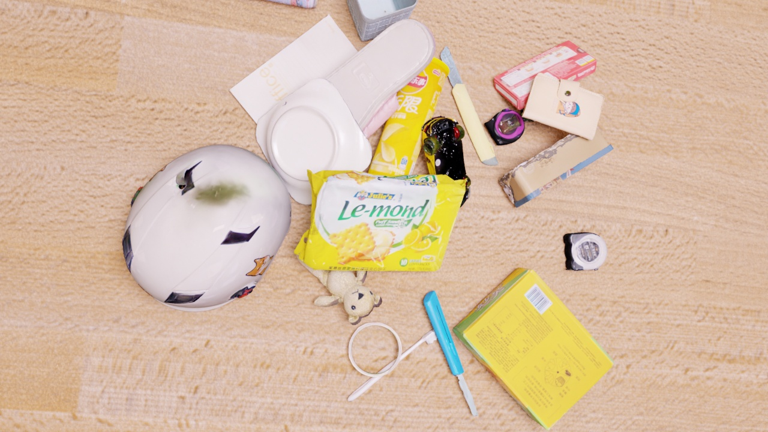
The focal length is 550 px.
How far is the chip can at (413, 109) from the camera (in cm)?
88.6
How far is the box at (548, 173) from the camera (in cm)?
90.2
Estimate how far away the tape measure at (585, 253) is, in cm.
93.0
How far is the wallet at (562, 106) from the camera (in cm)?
86.5
